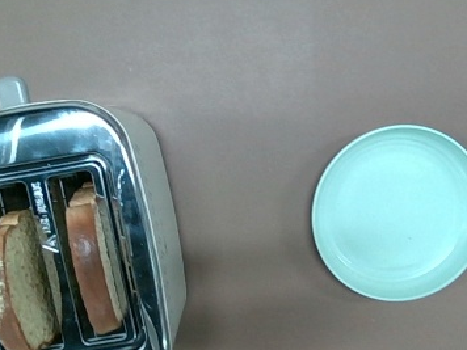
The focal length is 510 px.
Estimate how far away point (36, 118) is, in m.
0.382
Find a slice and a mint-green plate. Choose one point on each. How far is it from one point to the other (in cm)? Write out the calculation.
Slice: at (16, 282), depth ≈ 36.8 cm
Mint-green plate: at (400, 206), depth ≈ 58.1 cm
Gap across the image ≈ 35.2 cm
Depth gap = 58.1 - 36.8 = 21.3 cm
Total distance = sqrt(gap across the image^2 + depth gap^2) = sqrt(35.2^2 + 21.3^2) = 41.1 cm
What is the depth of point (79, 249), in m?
0.354
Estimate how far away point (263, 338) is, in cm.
60.9
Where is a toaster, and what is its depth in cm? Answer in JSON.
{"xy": [24, 155], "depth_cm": 38.4}
